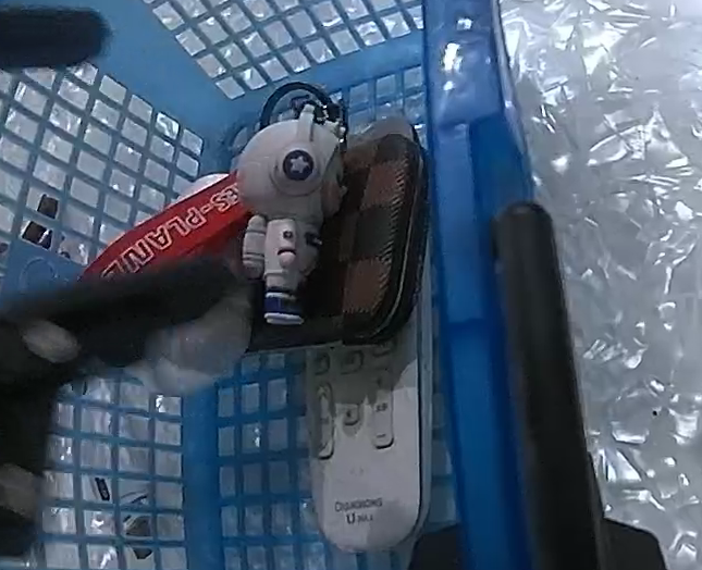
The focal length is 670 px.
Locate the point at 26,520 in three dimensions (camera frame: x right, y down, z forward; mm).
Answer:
(-56, 37, 97)

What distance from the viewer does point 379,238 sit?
0.595 feet

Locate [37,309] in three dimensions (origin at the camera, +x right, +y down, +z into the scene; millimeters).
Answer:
(-61, 4, 118)

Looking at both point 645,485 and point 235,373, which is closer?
point 645,485

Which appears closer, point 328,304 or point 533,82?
point 328,304

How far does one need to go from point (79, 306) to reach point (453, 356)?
0.082 metres

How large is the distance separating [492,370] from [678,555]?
0.456ft

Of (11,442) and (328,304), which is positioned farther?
(328,304)

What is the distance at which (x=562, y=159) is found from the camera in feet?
0.732

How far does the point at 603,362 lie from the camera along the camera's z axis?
19.3 cm

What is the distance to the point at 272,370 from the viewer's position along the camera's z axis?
249 millimetres

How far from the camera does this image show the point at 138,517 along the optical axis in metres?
0.224

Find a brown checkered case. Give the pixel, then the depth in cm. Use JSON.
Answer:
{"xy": [380, 235], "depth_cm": 18.2}

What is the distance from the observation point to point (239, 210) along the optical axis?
0.628 ft

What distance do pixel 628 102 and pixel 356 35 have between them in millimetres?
115

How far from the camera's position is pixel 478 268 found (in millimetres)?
73

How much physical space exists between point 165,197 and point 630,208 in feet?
0.612

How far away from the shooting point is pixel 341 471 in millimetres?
195
